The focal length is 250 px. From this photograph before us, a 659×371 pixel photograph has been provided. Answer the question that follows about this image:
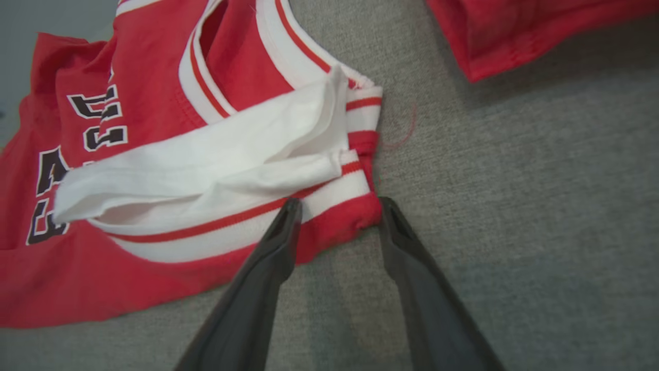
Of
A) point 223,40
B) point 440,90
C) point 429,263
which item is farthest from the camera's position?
point 223,40

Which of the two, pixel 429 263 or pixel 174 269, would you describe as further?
pixel 174 269

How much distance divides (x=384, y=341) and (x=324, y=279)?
0.031 meters

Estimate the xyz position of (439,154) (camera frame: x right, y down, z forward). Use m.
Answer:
(0.043, -0.011, 0.099)

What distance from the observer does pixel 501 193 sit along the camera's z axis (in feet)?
0.291

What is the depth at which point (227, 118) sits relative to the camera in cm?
12.5

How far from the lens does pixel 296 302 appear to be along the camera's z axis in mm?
106

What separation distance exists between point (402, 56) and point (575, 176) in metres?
0.080

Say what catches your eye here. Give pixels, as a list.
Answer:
- loose red thread (411, 126)

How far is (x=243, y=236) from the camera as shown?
0.373 feet

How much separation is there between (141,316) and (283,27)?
175 millimetres

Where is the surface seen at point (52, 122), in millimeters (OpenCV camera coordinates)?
(-231, -51, 201)

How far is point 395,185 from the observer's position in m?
0.102

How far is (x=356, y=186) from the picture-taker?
10.4 centimetres

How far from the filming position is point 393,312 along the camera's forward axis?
93 millimetres

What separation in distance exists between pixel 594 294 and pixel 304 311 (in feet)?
0.324

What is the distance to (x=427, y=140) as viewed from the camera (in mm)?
101
